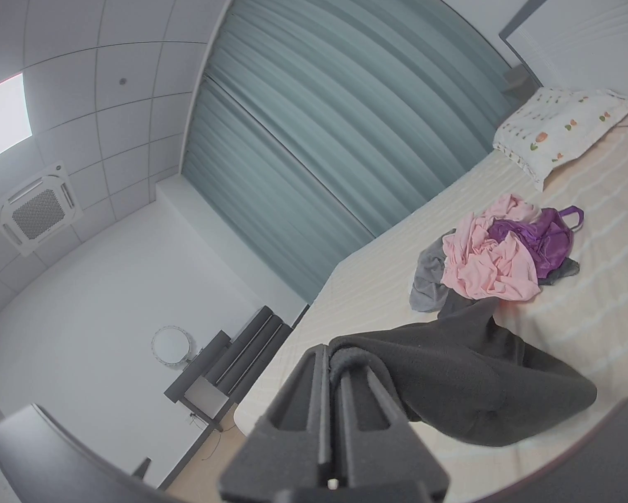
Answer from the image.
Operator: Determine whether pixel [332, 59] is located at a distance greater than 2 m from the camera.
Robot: no
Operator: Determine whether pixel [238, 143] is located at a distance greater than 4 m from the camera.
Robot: no
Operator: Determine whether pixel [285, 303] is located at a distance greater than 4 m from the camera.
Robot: no
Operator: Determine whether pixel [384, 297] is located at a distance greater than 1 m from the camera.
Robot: no
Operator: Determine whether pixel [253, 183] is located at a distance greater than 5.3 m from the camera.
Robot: no
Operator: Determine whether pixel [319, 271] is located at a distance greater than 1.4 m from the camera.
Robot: yes
